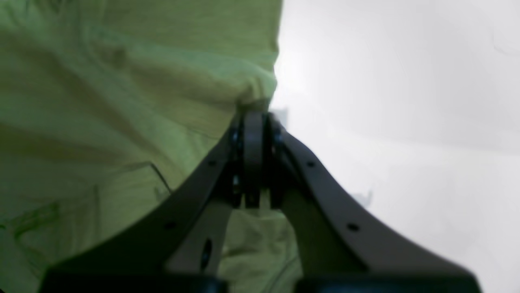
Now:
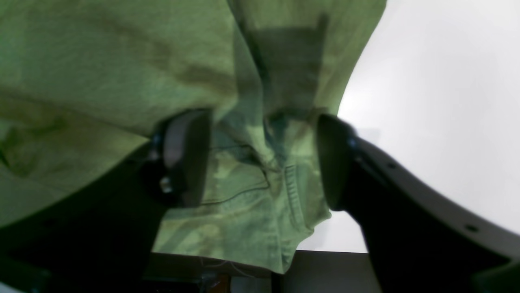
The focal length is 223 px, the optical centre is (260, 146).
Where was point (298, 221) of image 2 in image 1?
out of view
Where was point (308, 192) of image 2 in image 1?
out of view
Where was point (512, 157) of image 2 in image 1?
out of view
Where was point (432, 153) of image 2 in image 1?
out of view
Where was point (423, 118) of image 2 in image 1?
out of view
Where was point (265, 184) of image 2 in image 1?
out of view
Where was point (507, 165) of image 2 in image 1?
out of view
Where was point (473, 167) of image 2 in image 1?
out of view
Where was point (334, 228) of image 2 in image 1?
out of view
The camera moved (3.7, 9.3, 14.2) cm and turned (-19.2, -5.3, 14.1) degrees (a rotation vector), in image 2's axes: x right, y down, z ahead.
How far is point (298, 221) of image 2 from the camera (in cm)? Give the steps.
Same point in image 1: out of view, so can't triangulate
Depth: about 13.9 cm
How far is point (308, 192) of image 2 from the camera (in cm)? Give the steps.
Same point in image 1: out of view, so can't triangulate
Depth: about 13.1 cm
